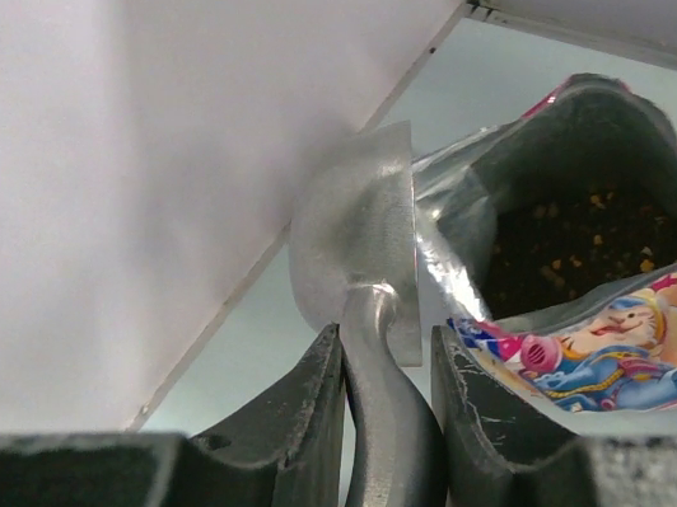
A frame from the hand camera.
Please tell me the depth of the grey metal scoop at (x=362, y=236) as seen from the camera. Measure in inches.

~6.0 in

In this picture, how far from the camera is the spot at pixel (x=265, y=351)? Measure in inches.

~28.2 in

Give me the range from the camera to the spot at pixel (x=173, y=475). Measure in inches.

~1.6 in

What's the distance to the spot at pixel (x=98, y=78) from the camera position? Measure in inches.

~21.4 in

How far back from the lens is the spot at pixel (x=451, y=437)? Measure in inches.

~3.7 in

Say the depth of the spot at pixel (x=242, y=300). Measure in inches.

~30.3 in

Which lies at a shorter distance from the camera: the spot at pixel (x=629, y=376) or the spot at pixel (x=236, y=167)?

the spot at pixel (x=629, y=376)

